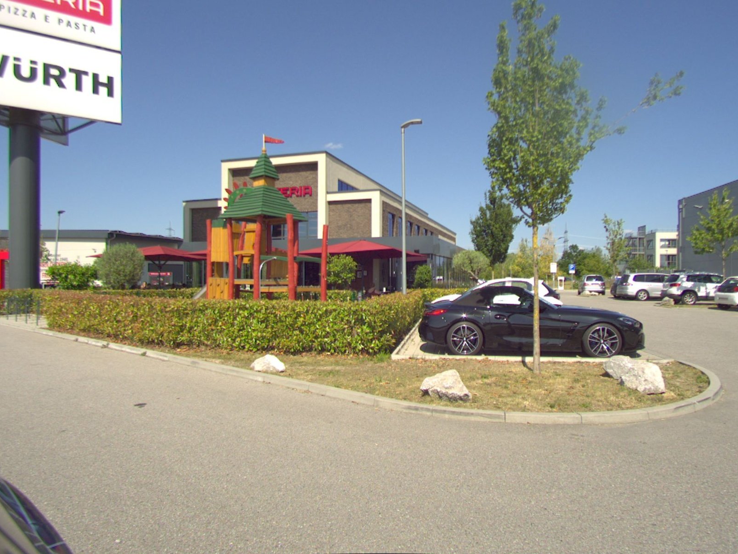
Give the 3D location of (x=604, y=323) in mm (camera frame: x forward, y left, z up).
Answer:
(8150, -4242, -819)

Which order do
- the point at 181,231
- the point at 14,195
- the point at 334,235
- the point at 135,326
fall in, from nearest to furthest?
the point at 135,326, the point at 14,195, the point at 334,235, the point at 181,231

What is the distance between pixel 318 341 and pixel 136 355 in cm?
395

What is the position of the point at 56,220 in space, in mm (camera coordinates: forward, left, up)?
(31175, 20643, 3660)

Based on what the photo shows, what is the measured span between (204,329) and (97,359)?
215 centimetres

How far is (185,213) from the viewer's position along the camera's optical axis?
33503 mm

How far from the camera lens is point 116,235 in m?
40.4

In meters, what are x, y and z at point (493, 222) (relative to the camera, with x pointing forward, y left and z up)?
(23.42, -6.41, 2.73)

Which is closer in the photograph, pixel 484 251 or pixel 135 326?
pixel 135 326

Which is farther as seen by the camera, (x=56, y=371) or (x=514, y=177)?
(x=56, y=371)

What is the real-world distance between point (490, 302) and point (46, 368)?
26.8ft

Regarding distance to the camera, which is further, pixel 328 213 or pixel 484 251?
pixel 328 213

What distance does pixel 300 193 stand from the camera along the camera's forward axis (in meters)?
30.5

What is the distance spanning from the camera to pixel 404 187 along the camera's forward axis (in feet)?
43.8

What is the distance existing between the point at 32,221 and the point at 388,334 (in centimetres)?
2186

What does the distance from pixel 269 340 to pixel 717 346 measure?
929 centimetres

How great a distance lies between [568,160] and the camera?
20.0 ft

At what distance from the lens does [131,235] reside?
144 feet

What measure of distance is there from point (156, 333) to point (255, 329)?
2418 millimetres

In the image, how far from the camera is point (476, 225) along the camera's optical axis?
80.4 feet

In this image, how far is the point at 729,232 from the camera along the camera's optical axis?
20442 millimetres

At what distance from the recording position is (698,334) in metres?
11.5

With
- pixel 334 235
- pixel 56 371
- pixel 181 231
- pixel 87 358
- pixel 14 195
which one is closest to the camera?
pixel 56 371
